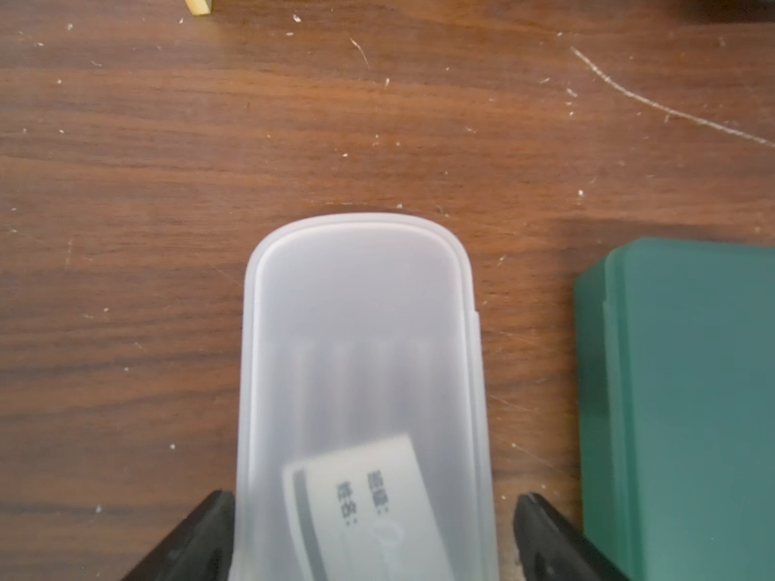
Which is closer to the hand's fingertips, the frosted rectangular case at (364, 386) or the teal case at (709, 328)?
The frosted rectangular case
